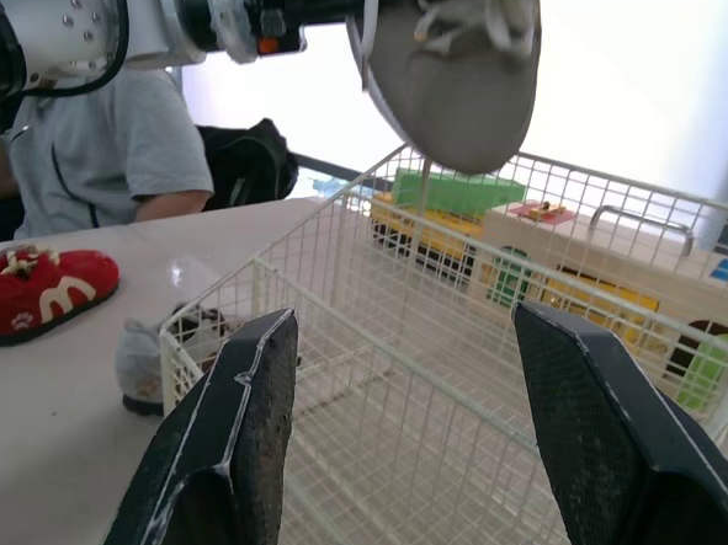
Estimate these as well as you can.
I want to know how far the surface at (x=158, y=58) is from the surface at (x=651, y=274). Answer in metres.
0.438

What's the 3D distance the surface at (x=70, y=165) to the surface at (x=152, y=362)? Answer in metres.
0.678

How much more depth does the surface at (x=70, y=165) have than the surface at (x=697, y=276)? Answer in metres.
0.430

